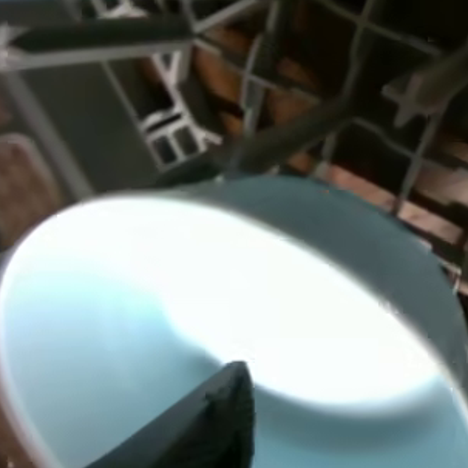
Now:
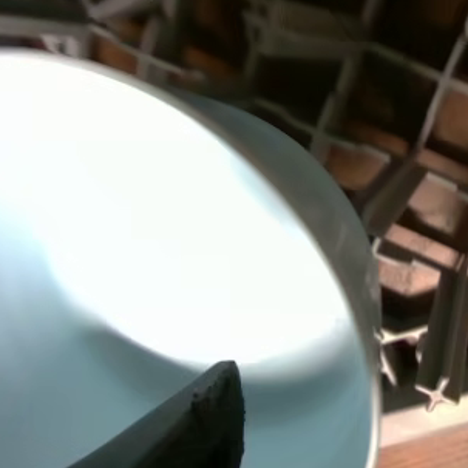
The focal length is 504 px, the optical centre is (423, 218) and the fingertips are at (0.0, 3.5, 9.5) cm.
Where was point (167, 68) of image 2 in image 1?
[266, 85]
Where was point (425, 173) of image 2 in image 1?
out of view
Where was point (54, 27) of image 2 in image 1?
[161, 46]
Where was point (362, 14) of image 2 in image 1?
out of view
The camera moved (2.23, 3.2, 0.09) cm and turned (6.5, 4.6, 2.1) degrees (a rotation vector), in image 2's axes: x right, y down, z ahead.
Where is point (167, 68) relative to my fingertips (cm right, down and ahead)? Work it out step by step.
Match in image 1: (266, 85)
Lens distortion: small
Without the rotation = (266, 85) rotated by (-6.5, -4.6, -2.1) degrees = (221, 148)
Shift in y = 148 - 68 = 80 px
Pixels from centre = 148 - 218 = -70 px
Depth = (focal length · move down - pixels from centre · move ahead) / shift = (504 · 3.2 - (-70) · 0.09) / 80 = (1612.8 - (-6.3)) / 80 = 1619.1 / 80 = 20.2 cm
Right of the camera ≈ -10.4 cm
Down from the camera ≈ -6.1 cm
Offset = (right, down, depth) - fingertips = (-10.4, -6.1, 20.2) - (0.0, 3.5, 9.5) = (-10.4, -9.6, 10.7) cm
Would closing now pinch that exact spot? no
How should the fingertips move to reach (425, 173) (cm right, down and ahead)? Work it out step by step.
Match in image 1: out of view, so can't triangulate
Estimated depth ≈ 19.8 cm
Right of the camera = (x - centre x) · depth / focal length = (425 - 423) · 19.8 / 504 = 0.1 cm
Down from the camera = (y - centre y) · depth / focal length = (173 - 218) · 19.8 / 504 = -1.8 cm
Offset = (right, down, depth) - fingertips = (0.1, -1.8, 19.8) - (0.0, 3.5, 9.5) = (0.1, -5.3, 10.3) cm
Would closing now pinch that exact spot? no
